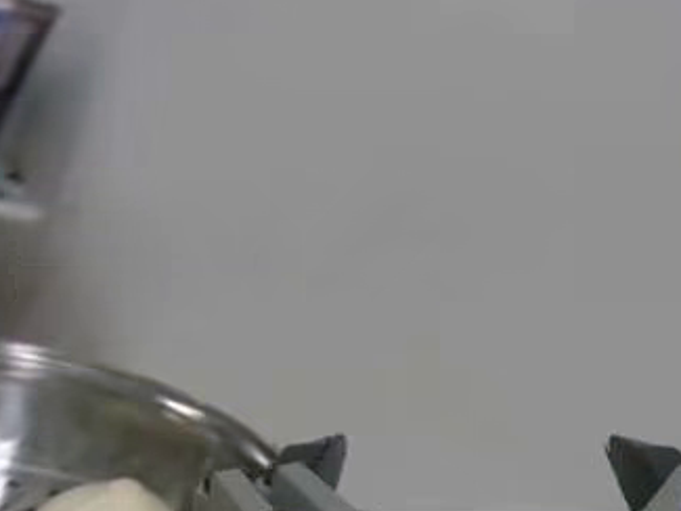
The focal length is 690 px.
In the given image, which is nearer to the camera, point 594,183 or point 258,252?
point 594,183

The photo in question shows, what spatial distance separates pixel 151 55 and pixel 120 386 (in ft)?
2.413

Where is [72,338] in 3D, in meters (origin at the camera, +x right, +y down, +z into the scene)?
(-0.383, 0.122, 1.059)

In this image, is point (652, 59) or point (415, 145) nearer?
point (652, 59)

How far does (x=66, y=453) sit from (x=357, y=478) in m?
0.247

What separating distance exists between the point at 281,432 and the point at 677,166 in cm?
44.2

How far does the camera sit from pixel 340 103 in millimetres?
719

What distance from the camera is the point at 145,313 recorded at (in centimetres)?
92.0

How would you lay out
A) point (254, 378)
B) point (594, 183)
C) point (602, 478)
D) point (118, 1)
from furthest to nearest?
point (118, 1) > point (254, 378) > point (594, 183) > point (602, 478)

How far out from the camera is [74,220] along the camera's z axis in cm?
113.8

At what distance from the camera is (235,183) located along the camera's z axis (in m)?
0.830

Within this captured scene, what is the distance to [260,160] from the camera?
0.801m

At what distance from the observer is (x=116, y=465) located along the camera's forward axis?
0.440 m

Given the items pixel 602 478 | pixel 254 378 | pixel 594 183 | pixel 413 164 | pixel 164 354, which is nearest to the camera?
pixel 602 478

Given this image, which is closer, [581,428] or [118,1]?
[581,428]

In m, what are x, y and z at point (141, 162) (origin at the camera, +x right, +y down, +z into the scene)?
(-0.271, -0.128, 1.014)

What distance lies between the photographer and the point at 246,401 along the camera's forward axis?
73.2cm

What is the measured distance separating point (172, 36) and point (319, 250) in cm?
49.4

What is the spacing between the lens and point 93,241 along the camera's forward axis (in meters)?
1.073

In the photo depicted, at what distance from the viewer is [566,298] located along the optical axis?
479mm

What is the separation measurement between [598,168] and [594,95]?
2.33 inches

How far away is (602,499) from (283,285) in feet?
1.304

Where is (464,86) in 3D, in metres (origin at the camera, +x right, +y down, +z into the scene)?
(0.109, -0.147, 0.598)
